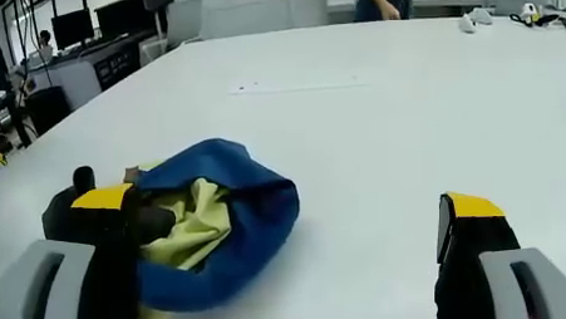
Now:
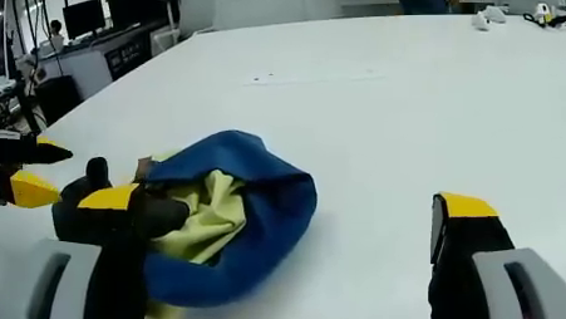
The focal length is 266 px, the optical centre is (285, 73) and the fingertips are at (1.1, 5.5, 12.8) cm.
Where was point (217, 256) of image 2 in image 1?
[202, 263]
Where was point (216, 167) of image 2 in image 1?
[201, 175]
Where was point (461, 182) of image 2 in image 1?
[458, 182]
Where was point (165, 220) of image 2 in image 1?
[152, 227]
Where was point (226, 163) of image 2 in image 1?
[211, 171]
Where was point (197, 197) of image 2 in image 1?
[183, 205]
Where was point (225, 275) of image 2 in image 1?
[210, 281]
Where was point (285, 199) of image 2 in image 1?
[267, 206]
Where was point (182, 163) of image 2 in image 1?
[168, 172]
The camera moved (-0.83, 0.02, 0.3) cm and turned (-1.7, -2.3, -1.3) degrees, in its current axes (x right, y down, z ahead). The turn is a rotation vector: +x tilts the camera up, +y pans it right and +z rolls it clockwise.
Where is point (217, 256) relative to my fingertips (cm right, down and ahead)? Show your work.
Same point in image 1: (202, 263)
Lens distortion: too large to triangulate
Depth: about 16.7 cm
Right of the camera: about -5.3 cm
Down from the camera: about 14.4 cm
Offset = (right, down, depth) - fingertips = (-5.3, 14.4, 16.7) - (1.1, 5.5, 12.8) = (-6.4, 8.9, 3.9) cm
Is that point where the fingertips would close? no
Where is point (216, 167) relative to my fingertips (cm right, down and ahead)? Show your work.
Same point in image 1: (201, 175)
Lens distortion: too large to triangulate
Depth: about 23.4 cm
Right of the camera: about -6.5 cm
Down from the camera: about 8.9 cm
Offset = (right, down, depth) - fingertips = (-6.5, 8.9, 23.4) - (1.1, 5.5, 12.8) = (-7.6, 3.4, 10.6) cm
Is that point where the fingertips would close? no
